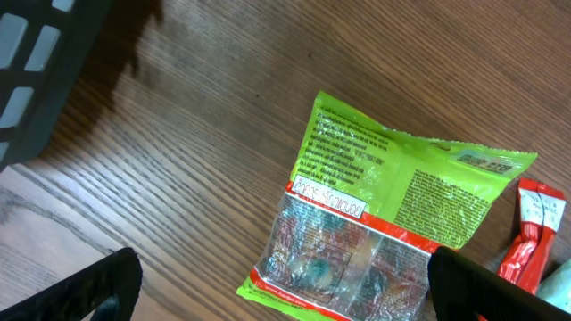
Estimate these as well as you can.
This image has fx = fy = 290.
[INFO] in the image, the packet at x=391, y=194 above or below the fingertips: above
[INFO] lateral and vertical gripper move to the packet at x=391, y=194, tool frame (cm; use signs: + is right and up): (6.8, -3.0)
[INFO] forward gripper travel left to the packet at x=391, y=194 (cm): 8.9
